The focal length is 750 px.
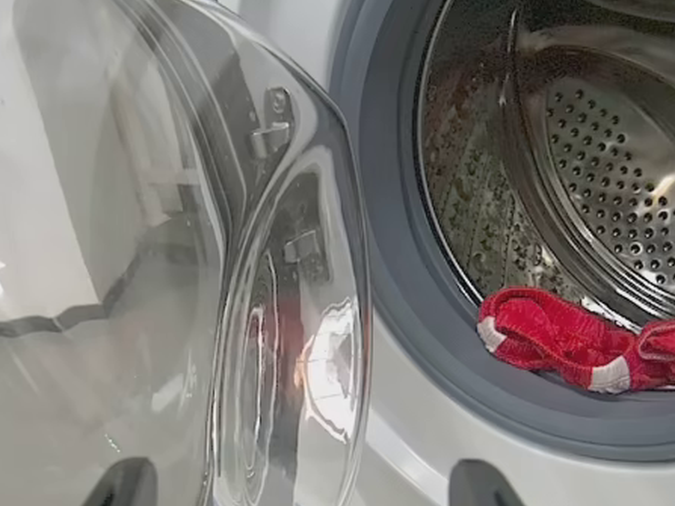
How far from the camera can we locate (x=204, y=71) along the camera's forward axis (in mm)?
290

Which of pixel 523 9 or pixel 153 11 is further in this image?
pixel 523 9

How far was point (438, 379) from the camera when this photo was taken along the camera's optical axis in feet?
1.67

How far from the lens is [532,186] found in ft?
2.56

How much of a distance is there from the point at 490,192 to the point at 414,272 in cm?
22.7

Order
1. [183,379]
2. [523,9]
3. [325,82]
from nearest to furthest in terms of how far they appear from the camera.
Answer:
1. [183,379]
2. [325,82]
3. [523,9]

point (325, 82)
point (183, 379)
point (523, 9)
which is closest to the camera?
point (183, 379)

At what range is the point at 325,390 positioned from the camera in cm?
31.9

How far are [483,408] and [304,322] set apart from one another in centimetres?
21.9

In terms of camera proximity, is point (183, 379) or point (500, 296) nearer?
point (183, 379)

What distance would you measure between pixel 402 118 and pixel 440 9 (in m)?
0.07

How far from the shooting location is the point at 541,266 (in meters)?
0.75

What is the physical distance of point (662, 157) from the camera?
0.73 metres

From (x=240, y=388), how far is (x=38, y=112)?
0.12 metres

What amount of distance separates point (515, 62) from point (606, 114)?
9.8cm

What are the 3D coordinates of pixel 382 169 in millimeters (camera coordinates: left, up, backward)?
(-30, 55, -519)

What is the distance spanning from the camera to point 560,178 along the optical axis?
77.4cm

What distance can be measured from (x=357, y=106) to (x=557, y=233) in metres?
0.37

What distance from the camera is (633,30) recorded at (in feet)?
2.29

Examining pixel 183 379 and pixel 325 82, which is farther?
pixel 325 82

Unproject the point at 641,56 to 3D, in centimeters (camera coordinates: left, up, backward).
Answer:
(-27.0, 17.2, -70.7)

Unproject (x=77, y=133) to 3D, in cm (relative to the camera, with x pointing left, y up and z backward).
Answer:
(8.8, 4.0, -25.1)

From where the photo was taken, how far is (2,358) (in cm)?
22.3
